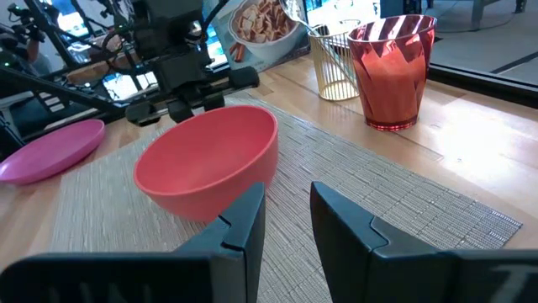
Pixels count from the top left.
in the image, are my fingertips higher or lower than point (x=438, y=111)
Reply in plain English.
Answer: In the image, the fingertips appear lower than point (x=438, y=111).
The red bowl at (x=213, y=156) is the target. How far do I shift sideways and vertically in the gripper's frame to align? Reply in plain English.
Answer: In the tool frame, pointing the fingers straight at the red bowl at (x=213, y=156) calls for a shift of 7.9 centimetres to the left and 6.6 centimetres down.
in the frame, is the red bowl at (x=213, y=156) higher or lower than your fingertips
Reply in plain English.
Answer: In the frame, the red bowl at (x=213, y=156) appears higher than the fingertips.
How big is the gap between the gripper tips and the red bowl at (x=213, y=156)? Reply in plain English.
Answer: The distance from the fingertips to the red bowl at (x=213, y=156) is 24.0 centimetres.
